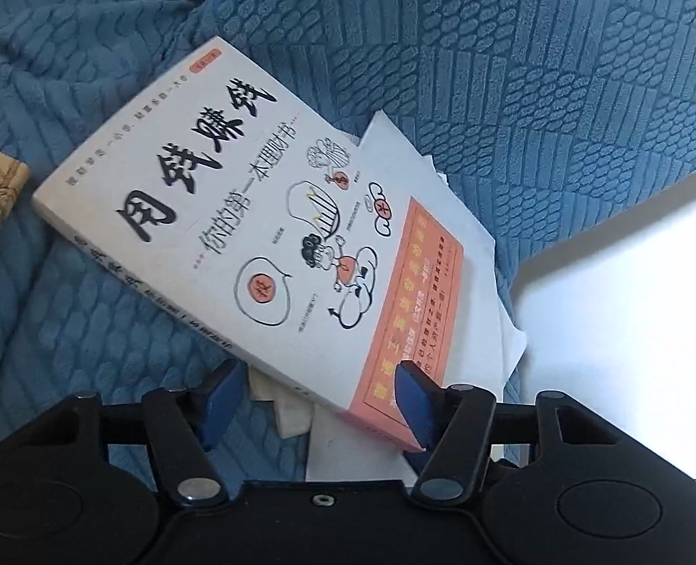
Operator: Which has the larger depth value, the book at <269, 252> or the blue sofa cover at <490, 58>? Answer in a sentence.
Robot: That's the blue sofa cover.
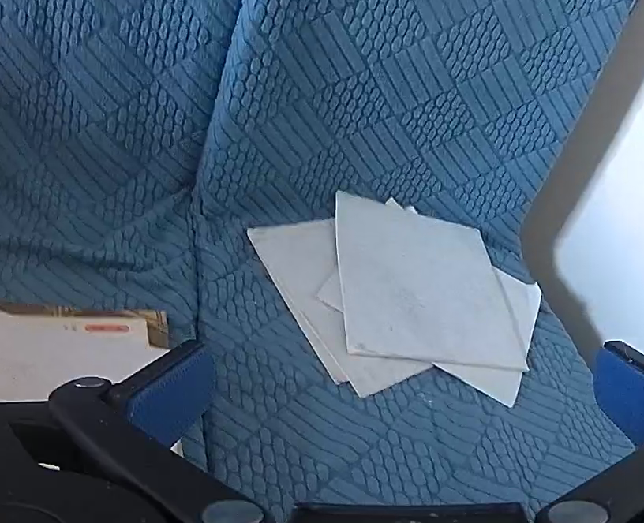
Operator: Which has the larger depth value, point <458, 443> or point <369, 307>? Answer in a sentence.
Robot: That's point <369, 307>.
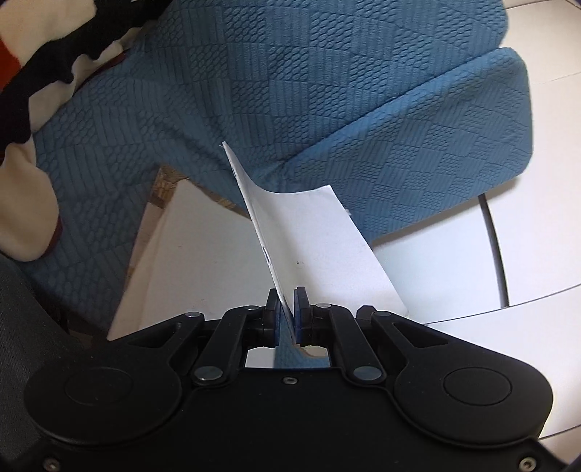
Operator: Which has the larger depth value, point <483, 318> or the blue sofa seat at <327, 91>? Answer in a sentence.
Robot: That's point <483, 318>.
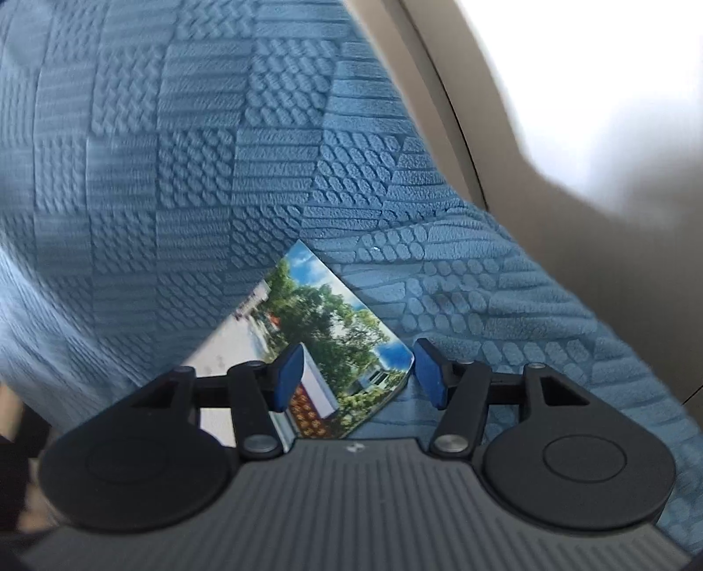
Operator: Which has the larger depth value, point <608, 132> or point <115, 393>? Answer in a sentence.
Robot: That's point <115, 393>.
